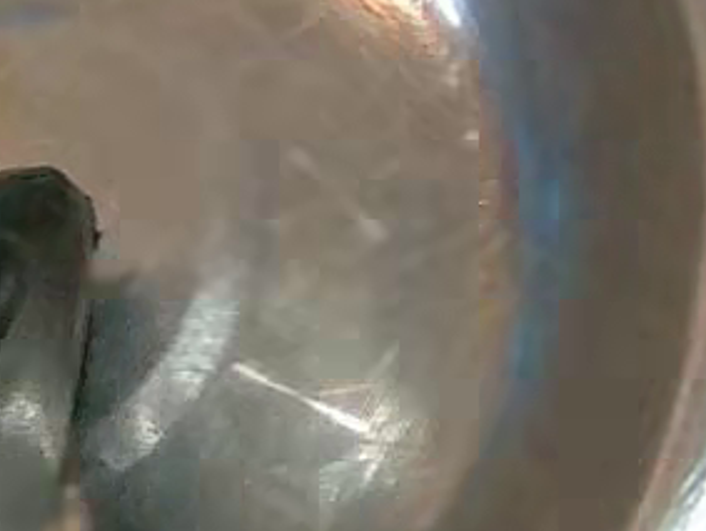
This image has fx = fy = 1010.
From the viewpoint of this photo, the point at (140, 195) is 11.9 centimeters away.
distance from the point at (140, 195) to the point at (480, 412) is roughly 4.7 centimeters
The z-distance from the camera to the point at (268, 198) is 11.5 centimeters.
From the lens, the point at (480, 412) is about 9.8 centimeters away.
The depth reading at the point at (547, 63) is 10.6 centimeters.
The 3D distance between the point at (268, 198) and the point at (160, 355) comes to 2.2 centimeters.
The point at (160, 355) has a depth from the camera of 10.9 centimeters.
